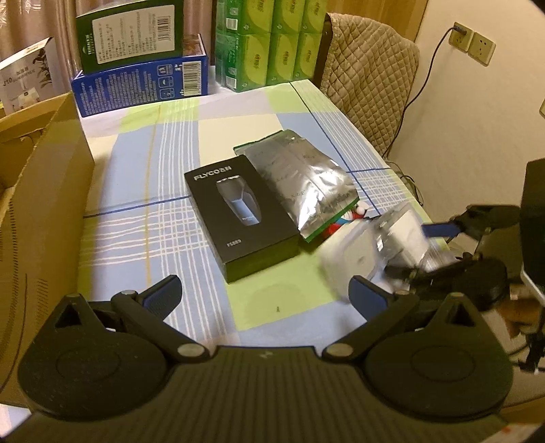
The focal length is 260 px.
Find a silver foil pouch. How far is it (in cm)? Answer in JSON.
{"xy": [313, 188], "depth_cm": 26.3}
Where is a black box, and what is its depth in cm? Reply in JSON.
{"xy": [252, 234], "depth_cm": 23.3}
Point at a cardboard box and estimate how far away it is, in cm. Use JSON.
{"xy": [169, 79], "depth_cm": 41.3}
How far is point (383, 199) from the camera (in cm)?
34.8
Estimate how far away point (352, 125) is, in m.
0.47
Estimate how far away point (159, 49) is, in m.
0.36
